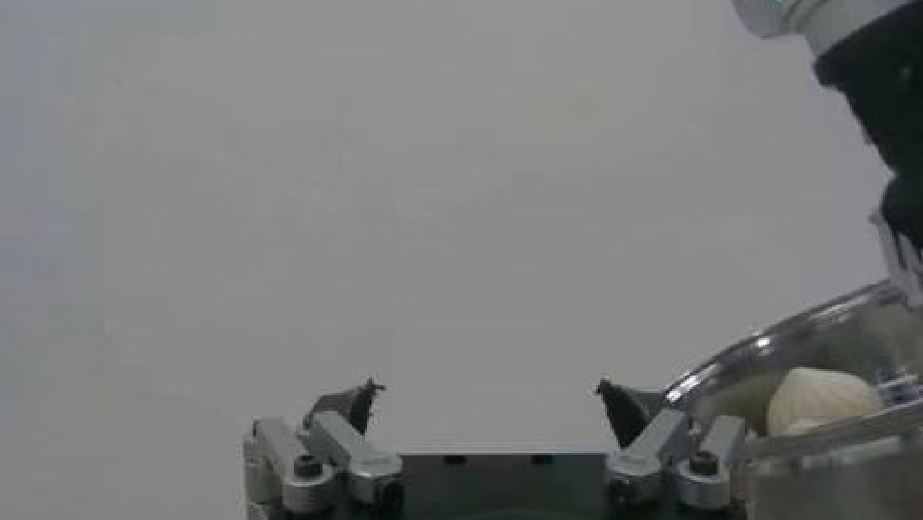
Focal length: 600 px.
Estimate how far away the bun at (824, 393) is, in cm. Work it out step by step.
Actual size ≈ 6.9 cm
Endpoints: (768, 409), (867, 381)
Size in the image = √((867 - 768)² + (409 - 381)²) = 103 px
Depth = focal length · actual size / size in the image = 600 · 6.9 / 103 = 40.2 cm
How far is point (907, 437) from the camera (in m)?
0.235
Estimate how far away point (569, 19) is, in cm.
74.3
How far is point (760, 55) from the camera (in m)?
0.764
